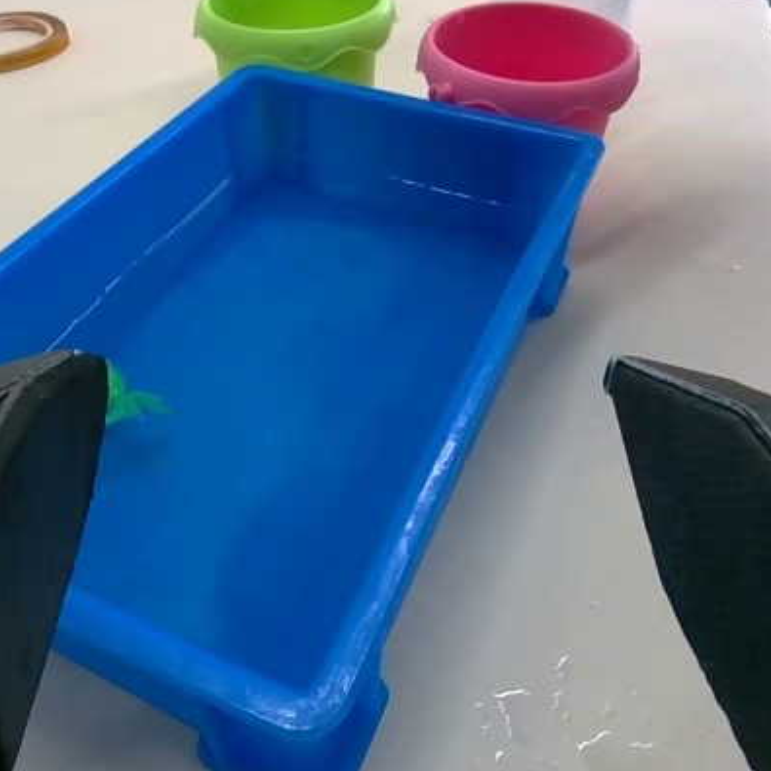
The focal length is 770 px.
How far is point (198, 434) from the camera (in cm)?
27.6
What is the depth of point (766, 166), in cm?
43.7
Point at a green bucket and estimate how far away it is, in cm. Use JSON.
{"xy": [276, 14], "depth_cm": 44.9}
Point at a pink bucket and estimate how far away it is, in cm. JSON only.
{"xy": [520, 47], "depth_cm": 41.3}
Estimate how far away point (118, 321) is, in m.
0.319
